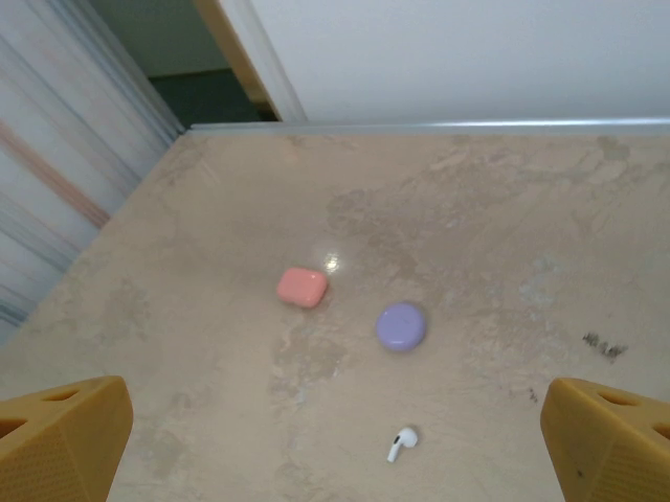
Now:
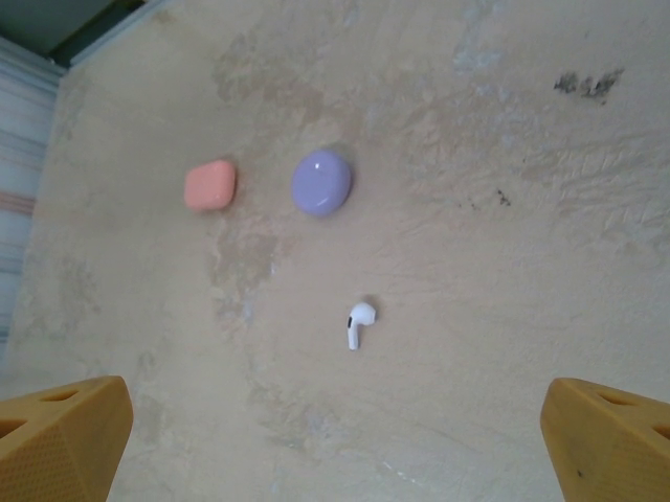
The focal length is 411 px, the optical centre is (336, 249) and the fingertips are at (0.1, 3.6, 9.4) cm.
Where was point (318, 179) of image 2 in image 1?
[401, 324]
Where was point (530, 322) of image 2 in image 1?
[532, 491]
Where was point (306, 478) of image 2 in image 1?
out of view
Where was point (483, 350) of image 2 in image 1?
[493, 499]
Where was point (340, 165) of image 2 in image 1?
[421, 322]
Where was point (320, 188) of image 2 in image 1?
[400, 332]
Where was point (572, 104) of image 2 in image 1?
[592, 353]
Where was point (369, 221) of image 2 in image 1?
[428, 369]
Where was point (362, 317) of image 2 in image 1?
[406, 440]
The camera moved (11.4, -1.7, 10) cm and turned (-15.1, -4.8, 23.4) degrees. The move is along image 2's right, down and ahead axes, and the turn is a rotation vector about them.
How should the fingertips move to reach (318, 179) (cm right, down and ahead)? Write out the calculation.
In image 1: (401, 324)
Lens distortion: small
Without the rotation = (401, 324) rotated by (15.1, 4.8, -23.4) degrees = (439, 179)
Parallax in x = 439 - 318 = 121 px
Pixels from centre = 439 - 336 = 103 px
Depth = (focal length * move right - pixels from centre * move ahead) / parallax = (411 * 11.4 - 103 * 10) / 121 = (4685.4 - 1030) / 121 = 3655.4 / 121 = 30.2 cm
Right of the camera = (x - centre x) * depth / focal length = (318 - 336) * 30.2 / 411 = -1.3 cm
Down from the camera = (y - centre y) * depth / focal length = (179 - 249) * 30.2 / 411 = -5.1 cm
From the fingertips = (right, down, depth) - fingertips = (-1.3, -5.1, 30.2) - (0.1, 3.6, 9.4) = (-1.4, -8.7, 20.8) cm
Would closing now pinch that exact spot? no
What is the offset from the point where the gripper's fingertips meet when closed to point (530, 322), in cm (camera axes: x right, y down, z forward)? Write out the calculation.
In image 1: (532, 491)
Lens distortion: small
Without the rotation = (532, 491) rotated by (15.1, 4.8, -23.4) degrees = (614, 276)
Parallax in x = 614 - 530 = 84 px
Pixels from centre = 614 - 336 = 278 px
Depth = (focal length * move right - pixels from centre * move ahead) / parallax = (411 * 11.4 - 278 * 10) / 84 = (4685.4 - 2780) / 84 = 1905.4 / 84 = 22.7 cm
Right of the camera = (x - centre x) * depth / focal length = (530 - 336) * 22.7 / 411 = 10.7 cm
Down from the camera = (y - centre y) * depth / focal length = (322 - 249) * 22.7 / 411 = 4.0 cm
From the fingertips = (right, down, depth) - fingertips = (10.7, 4.0, 22.7) - (0.1, 3.6, 9.4) = (10.6, 0.4, 13.3) cm
Would closing now pinch that exact spot? no
